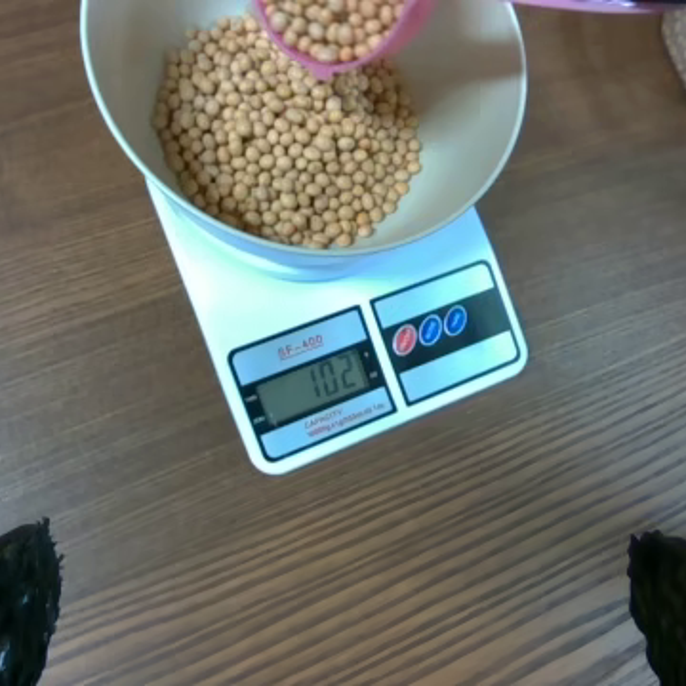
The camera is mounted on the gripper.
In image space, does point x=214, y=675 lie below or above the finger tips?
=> below
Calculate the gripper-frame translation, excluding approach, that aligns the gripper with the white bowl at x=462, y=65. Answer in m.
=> 0.046 m to the right, 0.063 m up
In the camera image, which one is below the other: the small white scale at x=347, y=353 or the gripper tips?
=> the gripper tips
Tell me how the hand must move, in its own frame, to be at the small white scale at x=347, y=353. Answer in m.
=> 0.006 m to the left, 0.064 m down, 0.196 m forward
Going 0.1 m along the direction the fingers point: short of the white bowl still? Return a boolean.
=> true
